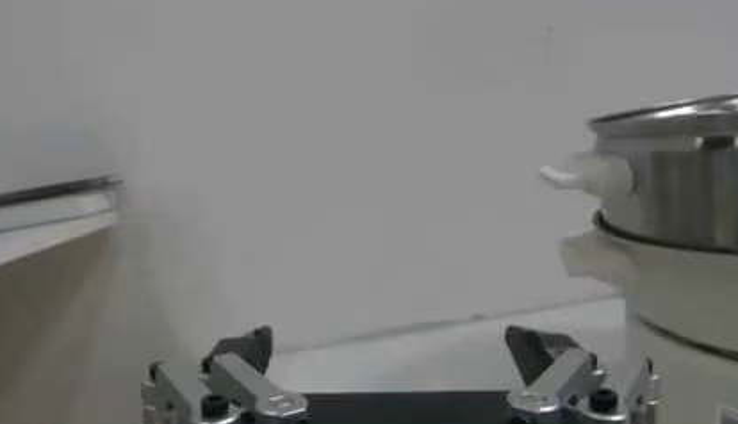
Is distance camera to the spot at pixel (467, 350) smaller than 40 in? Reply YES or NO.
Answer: YES.
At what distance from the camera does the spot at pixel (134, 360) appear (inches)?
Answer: I'd estimate 28.0 in.
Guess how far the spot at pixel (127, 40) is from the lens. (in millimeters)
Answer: Roughly 654 mm.
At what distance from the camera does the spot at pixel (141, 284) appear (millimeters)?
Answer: It's about 696 mm away.
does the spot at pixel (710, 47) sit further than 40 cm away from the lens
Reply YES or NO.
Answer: YES.
